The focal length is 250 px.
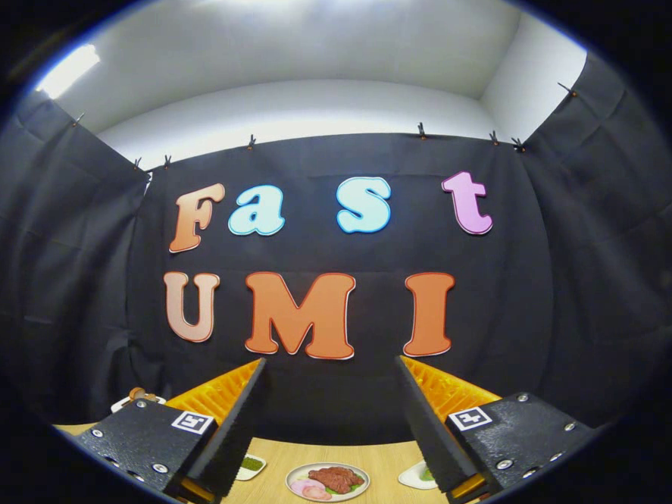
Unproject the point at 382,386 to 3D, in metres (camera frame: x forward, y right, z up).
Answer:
(0.683, 0.152, -0.495)

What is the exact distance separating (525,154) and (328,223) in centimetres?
108.0

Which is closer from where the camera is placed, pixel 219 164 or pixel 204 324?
pixel 204 324

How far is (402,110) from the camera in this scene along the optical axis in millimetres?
1537

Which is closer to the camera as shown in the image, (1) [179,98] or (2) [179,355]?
(2) [179,355]

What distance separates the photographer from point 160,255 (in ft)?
3.11

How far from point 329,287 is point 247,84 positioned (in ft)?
7.27

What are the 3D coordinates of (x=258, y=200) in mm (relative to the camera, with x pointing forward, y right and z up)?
(932, -305, 235)

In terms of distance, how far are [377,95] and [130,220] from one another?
78.53 inches

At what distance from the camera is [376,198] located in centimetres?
87.0

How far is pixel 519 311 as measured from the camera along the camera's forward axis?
27.39 inches

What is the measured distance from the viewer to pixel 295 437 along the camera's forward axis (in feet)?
2.12

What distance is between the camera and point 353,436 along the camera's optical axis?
2.062 ft

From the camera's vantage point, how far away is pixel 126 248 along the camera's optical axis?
0.93 m

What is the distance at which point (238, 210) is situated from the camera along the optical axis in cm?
92.9

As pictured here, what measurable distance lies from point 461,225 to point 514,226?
0.803 ft

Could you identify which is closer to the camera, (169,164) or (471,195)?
(471,195)
